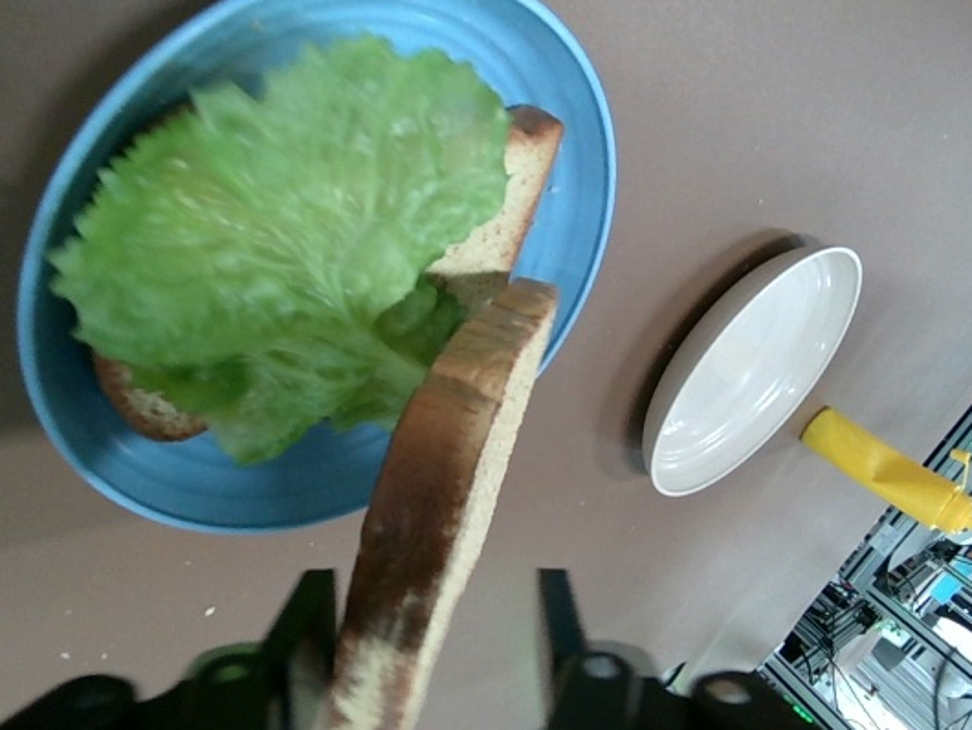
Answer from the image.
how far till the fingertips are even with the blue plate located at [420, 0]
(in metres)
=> Approximately 0.045 m
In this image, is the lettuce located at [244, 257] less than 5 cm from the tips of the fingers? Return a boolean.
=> False
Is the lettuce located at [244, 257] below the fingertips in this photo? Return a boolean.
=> False
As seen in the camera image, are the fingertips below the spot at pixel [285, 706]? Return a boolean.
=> False
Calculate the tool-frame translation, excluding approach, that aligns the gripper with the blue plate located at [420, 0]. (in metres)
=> Left: 0.006 m; up: 0.152 m
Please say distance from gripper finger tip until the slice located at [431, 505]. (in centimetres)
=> Approximately 4.5 cm
